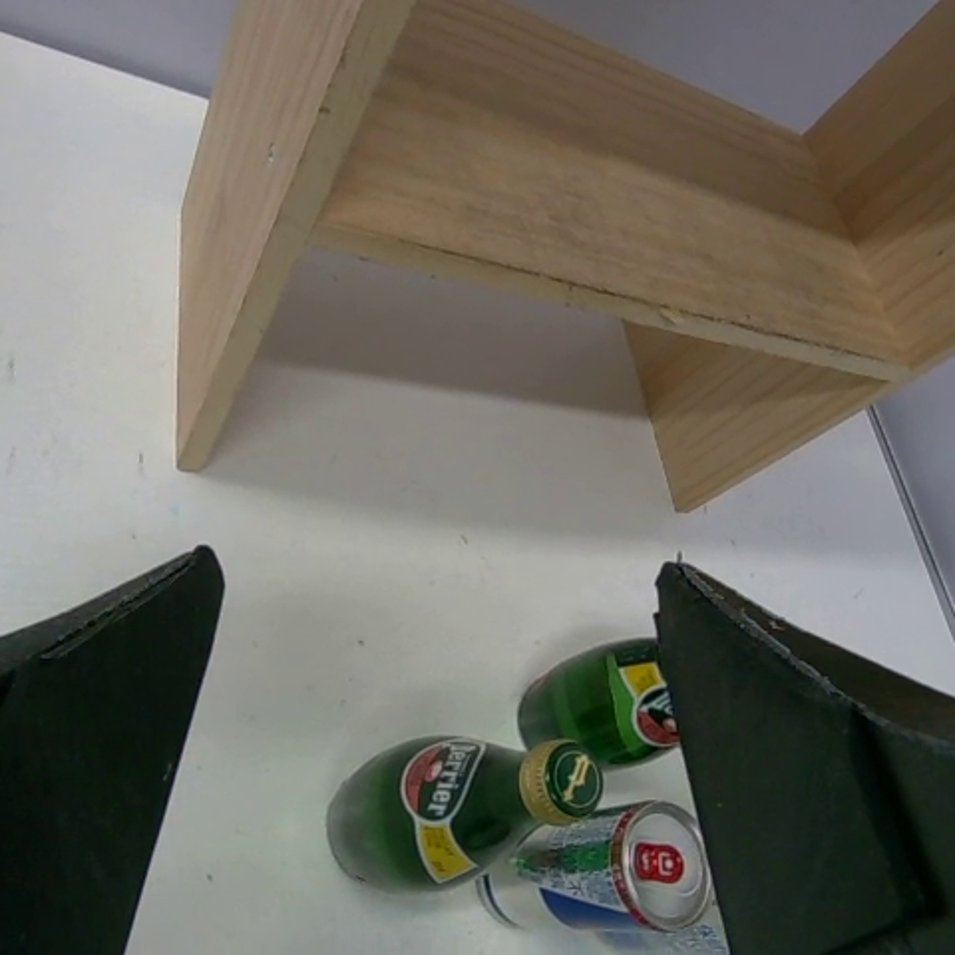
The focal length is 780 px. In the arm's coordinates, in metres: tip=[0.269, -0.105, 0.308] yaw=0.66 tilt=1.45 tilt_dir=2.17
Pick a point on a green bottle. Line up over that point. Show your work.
Green bottle: pixel (436, 806)
Spot straight below the gripper: (163, 799)
Error right in the image ≈ 0.089 m
Error up in the image ≈ -0.011 m
Image right, in the arm's axes = (cos(yaw), sin(yaw)) = (cos(0.66), sin(0.66)) = (0.790, 0.613)
Image up, in the arm's axes = (-sin(yaw), cos(yaw)) = (-0.613, 0.790)
Move = error right × image right + error up × image up = 0.089 × (0.790, 0.613) + (-0.011) × (-0.613, 0.790) = (0.077, 0.046) m
Goal = tip + move = (0.269, -0.105) + (0.077, 0.046) = (0.346, -0.059) m
Distance to move = √(0.077² + 0.046²) = 0.090 m
Lined up before moving (within 0.02 m)? 0.090 ≥ 0.02, so no
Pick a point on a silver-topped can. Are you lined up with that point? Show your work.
Silver-topped can: pixel (625, 870)
Spot straight below the gripper: (163, 799)
Error right in the image ≈ 0.173 m
Error up in the image ≈ -0.030 m
Image right, in the arm's axes = (cos(yaw), sin(yaw)) = (cos(0.66), sin(0.66)) = (0.790, 0.613)
Image up, in the arm's axes = (-sin(yaw), cos(yaw)) = (-0.613, 0.790)
Move = error right × image right + error up × image up = 0.173 × (0.790, 0.613) + (-0.030) × (-0.613, 0.790) = (0.155, 0.082) m
Goal = tip + move = (0.269, -0.105) + (0.155, 0.082) = (0.424, -0.023) m
Distance to move = √(0.155² + 0.082²) = 0.175 m
Lined up (within 0.02 m)? 0.175 ≥ 0.02, so no
